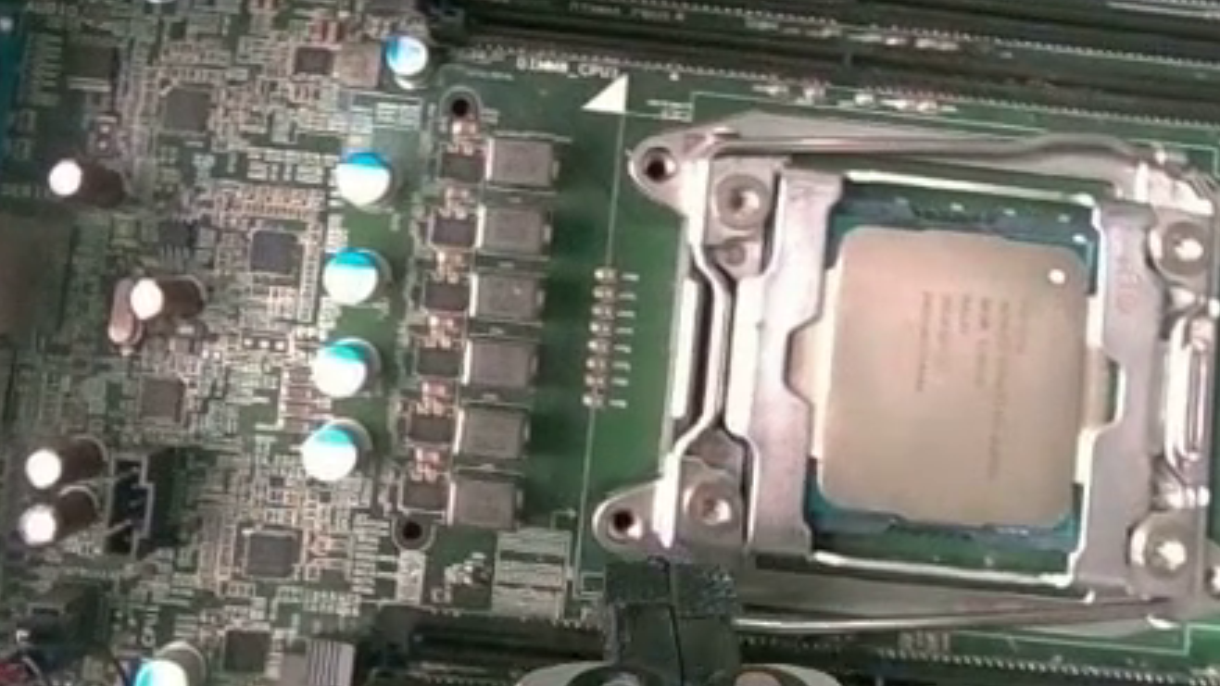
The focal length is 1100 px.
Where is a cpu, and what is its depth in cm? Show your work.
Pixel: (951, 379)
Opposite edges: (926, 524), (953, 231)
Apparent span = √((953 - 926)² + (524 - 231)²) = 294 px
Real span ≈ 4.5 cm
Distance = focal length · real span / apparent span = 1100 · 4.5 / 294 = 16.8 cm
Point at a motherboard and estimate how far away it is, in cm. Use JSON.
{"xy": [245, 206], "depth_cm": 17.7}
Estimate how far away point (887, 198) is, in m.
0.177
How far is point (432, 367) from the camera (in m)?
0.174
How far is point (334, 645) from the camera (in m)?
0.153
